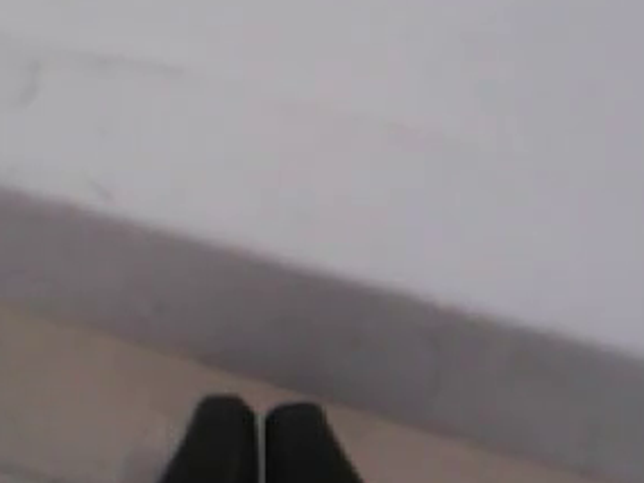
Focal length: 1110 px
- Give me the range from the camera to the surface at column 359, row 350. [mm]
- roughly 97mm
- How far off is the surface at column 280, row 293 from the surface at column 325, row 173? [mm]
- roughly 11mm
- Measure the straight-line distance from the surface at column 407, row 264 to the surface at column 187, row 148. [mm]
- roughly 22mm
